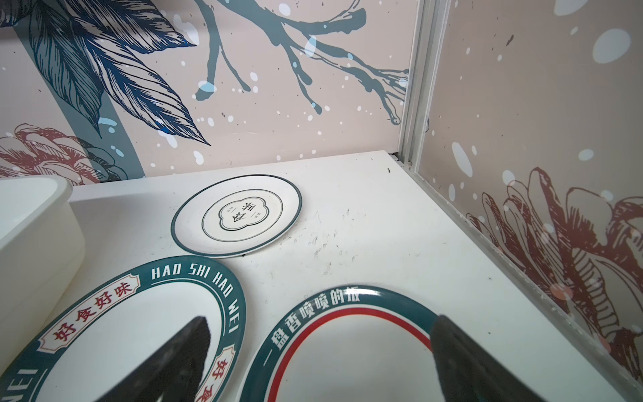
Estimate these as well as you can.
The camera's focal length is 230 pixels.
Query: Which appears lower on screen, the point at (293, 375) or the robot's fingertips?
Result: the point at (293, 375)
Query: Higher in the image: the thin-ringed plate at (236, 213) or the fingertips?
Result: the thin-ringed plate at (236, 213)
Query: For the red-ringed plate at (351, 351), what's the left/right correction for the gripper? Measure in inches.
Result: right: 1.1
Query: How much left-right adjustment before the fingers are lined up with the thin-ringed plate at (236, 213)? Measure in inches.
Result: left: 4.9
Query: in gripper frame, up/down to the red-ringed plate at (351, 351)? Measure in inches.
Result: down: 4.2
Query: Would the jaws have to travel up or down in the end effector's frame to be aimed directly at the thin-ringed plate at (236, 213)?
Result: down
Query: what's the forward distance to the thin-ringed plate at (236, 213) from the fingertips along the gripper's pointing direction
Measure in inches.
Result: 9.4
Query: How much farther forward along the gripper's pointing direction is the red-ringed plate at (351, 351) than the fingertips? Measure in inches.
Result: 2.1
